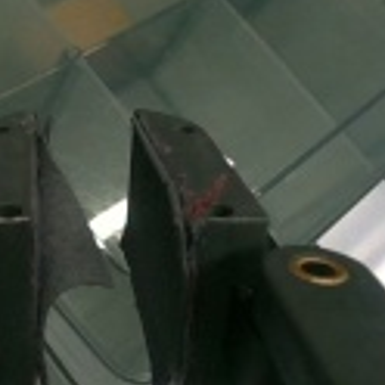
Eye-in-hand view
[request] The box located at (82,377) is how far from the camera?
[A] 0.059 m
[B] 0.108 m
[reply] B
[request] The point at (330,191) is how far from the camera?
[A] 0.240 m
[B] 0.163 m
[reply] B
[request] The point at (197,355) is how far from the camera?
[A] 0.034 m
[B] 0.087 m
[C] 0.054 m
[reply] B
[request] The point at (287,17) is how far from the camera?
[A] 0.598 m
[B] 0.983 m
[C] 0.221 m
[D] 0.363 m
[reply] C
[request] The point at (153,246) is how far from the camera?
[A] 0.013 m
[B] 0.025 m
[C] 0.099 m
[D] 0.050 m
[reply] C
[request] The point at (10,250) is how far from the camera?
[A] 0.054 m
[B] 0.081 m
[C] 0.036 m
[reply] B
